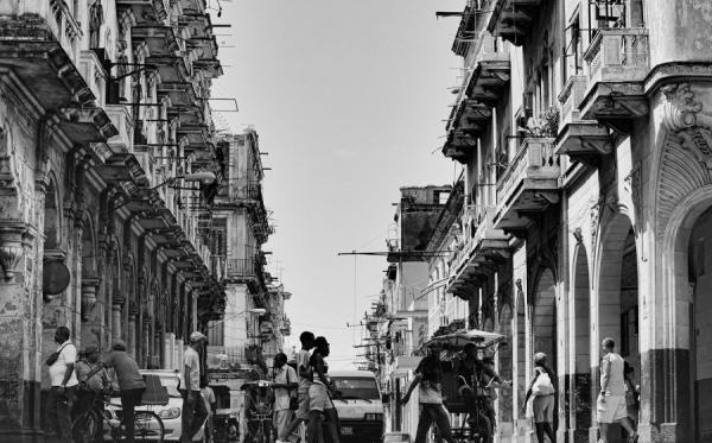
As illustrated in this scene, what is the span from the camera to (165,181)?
42.4 metres

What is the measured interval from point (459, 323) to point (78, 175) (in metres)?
23.4

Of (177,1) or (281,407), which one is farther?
(177,1)

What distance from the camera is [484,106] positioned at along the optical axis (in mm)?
43781

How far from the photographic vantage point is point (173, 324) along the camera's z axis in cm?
5216

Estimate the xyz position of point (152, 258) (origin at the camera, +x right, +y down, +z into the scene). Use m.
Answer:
(-6.11, 1.10, 46.22)

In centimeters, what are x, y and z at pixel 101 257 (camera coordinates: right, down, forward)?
(-598, 84, 3616)

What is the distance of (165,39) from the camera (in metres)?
41.5

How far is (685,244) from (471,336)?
28.0 feet

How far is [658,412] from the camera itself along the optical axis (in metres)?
22.9

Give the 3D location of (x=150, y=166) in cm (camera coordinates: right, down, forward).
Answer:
(-526, -140, 3938)

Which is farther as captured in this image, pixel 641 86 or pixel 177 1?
pixel 177 1

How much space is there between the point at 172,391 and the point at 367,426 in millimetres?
6527

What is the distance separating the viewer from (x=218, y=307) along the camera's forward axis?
65438 mm

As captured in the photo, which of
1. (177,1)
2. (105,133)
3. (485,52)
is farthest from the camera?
(177,1)

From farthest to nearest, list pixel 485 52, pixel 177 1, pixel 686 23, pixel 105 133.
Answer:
pixel 177 1 → pixel 485 52 → pixel 105 133 → pixel 686 23

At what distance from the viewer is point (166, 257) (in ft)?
161

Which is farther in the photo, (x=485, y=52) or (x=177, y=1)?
(x=177, y=1)

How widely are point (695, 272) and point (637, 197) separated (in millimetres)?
4296

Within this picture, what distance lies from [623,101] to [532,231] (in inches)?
494

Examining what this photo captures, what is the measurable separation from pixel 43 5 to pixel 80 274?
8.42 meters

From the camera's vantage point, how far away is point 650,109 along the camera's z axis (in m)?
23.5

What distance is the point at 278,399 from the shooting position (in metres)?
24.7
